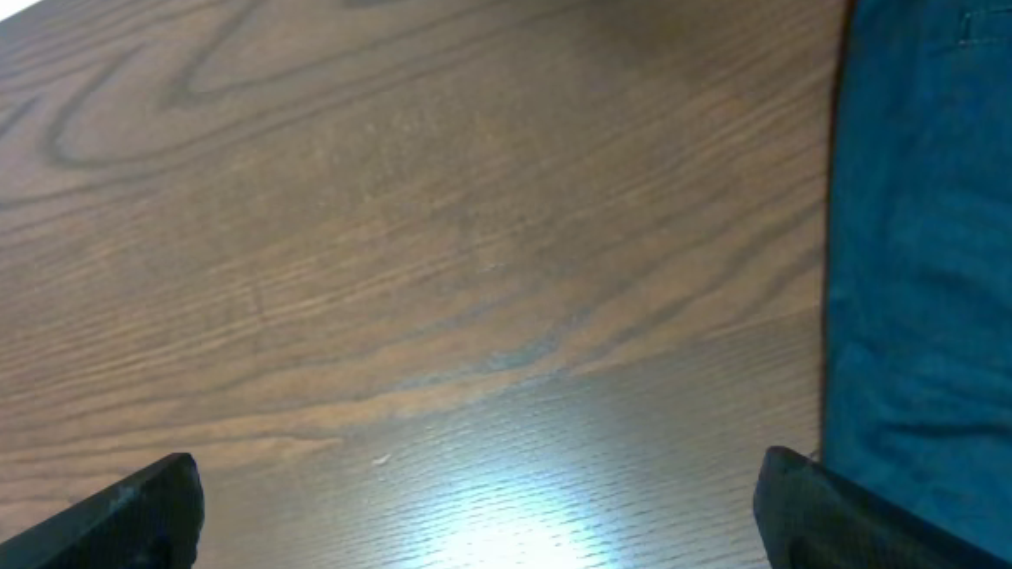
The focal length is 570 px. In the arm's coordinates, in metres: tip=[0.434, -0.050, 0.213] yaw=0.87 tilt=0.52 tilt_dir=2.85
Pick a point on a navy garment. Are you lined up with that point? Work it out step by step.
Navy garment: at (927, 425)
Going straight down, the gripper lands at: (562, 372)
Gap right in the image ≈ 0.171 m
Gap up in the image ≈ -0.019 m
Image right, in the arm's axes = (cos(yaw), sin(yaw)) = (cos(0.87), sin(0.87)) = (0.645, 0.764)
Image up, in the arm's axes = (-sin(yaw), cos(yaw)) = (-0.764, 0.645)
Move = gap right * image right + gap up * image up = 0.171 * (0.645, 0.764) + (-0.019) * (-0.764, 0.645) = (0.125, 0.118) m
Goal = tip + move = (0.434, -0.050) + (0.125, 0.118) = (0.559, 0.068) m
Length of the move = sqrt(0.125^2 + 0.118^2) = 0.172 m
Lined up (within 0.02 m)? 0.172 >= 0.02, so no
